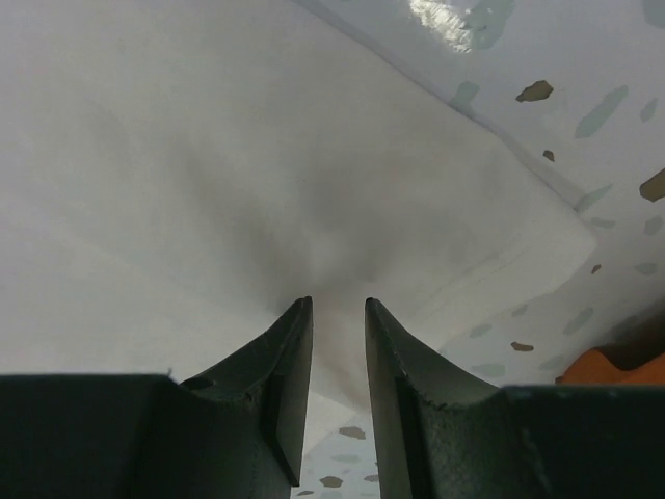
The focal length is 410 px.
Operator: Camera distance of the point at <546, 178>?
Robot: 0.140 m.
Operator: ok so the point at <634, 221> and the point at <264, 17>, which one is further away from the camera in this shot
Robot: The point at <634, 221>.
Operator: I'd like the distance from the camera to the point at <449, 90>.
Robot: 0.119 m.
Operator: Tell me how far into the scene the point at <512, 110> sits, measured from the camera.
Robot: 0.124 m.
Operator: Camera distance of the point at <448, 37>?
Robot: 0.110 m.
Operator: Checking: how far is the point at <264, 17> from the point at <448, 37>?
Robot: 0.049 m.
Operator: What's the camera's distance to the point at <108, 81>?
Robot: 0.113 m.
